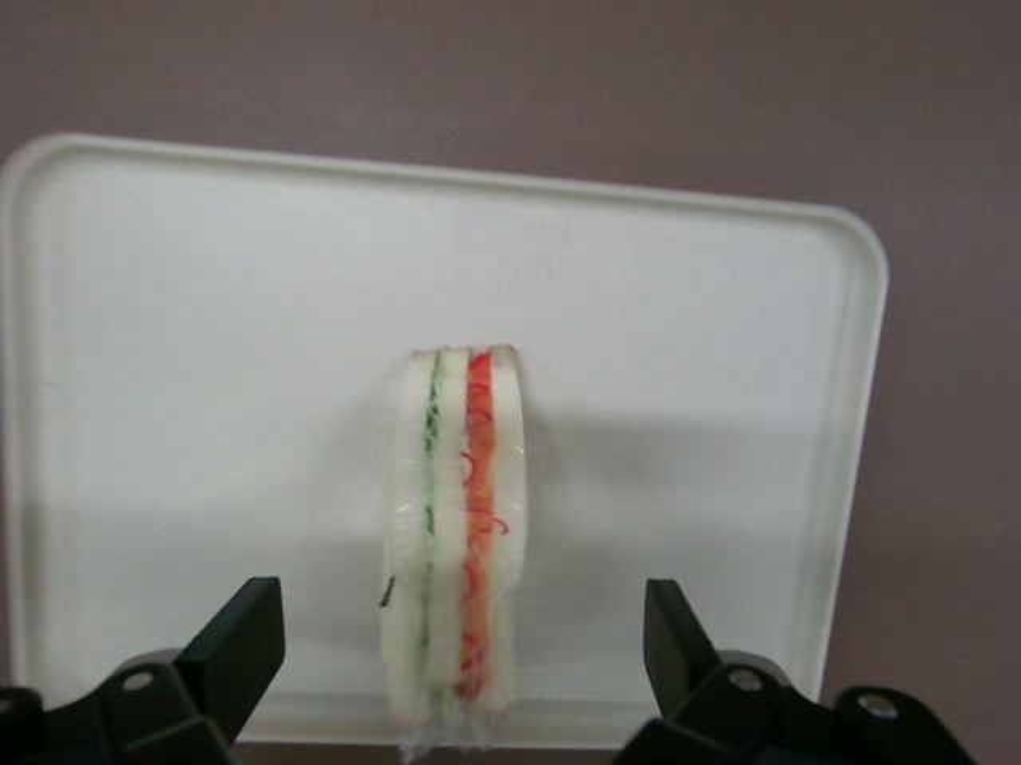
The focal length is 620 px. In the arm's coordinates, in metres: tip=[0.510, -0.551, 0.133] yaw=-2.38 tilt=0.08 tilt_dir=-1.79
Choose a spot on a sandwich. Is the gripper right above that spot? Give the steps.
Sandwich: at (455, 550)
Going straight down, the gripper lands at: (469, 501)
Offset right in the picture: about -0.005 m
Offset up in the picture: about -0.017 m
Picture right, in the arm's axes = (cos(yaw), sin(yaw)) = (cos(-2.38), sin(-2.38)) = (-0.724, -0.690)
Picture up, in the arm's axes = (-sin(yaw), cos(yaw)) = (0.690, -0.724)
Move = offset right * picture right + offset up * picture up = -0.005 * (-0.724, -0.690) + (-0.017) * (0.690, -0.724) = (-0.008, 0.016) m
Goal = tip + move = (0.510, -0.551) + (-0.008, 0.016) = (0.502, -0.535) m
Distance to move = sqrt((-0.008)^2 + 0.016^2) = 0.018 m
Lined up (within 0.02 m)? 0.018 < 0.02, so yes
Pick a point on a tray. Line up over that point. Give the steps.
Tray: at (190, 353)
Going straight down, the gripper lands at: (469, 501)
Offset right in the picture: about -0.122 m
Offset up in the picture: about 0.057 m
Picture right, in the arm's axes = (cos(yaw), sin(yaw)) = (cos(-2.38), sin(-2.38)) = (-0.724, -0.690)
Picture up, in the arm's axes = (-sin(yaw), cos(yaw)) = (0.690, -0.724)
Move = offset right * picture right + offset up * picture up = -0.122 * (-0.724, -0.690) + 0.057 * (0.690, -0.724) = (0.128, 0.043) m
Goal = tip + move = (0.510, -0.551) + (0.128, 0.043) = (0.638, -0.508) m
Distance to move = sqrt(0.128^2 + 0.043^2) = 0.135 m
Lined up already (within 0.02 m)? 0.135 >= 0.02, so no
